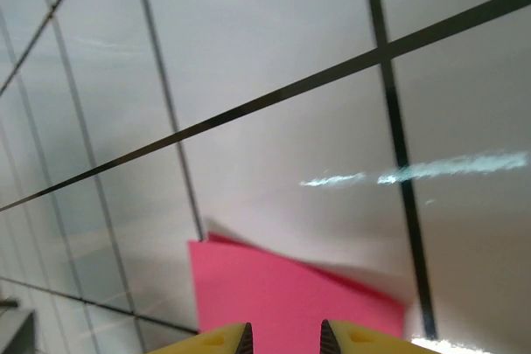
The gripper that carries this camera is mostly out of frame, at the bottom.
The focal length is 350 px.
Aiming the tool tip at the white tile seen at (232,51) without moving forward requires 19 mm to the left and 69 mm up.
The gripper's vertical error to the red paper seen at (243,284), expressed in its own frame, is 22 mm down.
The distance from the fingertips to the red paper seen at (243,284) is 59 mm.
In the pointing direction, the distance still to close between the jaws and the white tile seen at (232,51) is 68 mm.
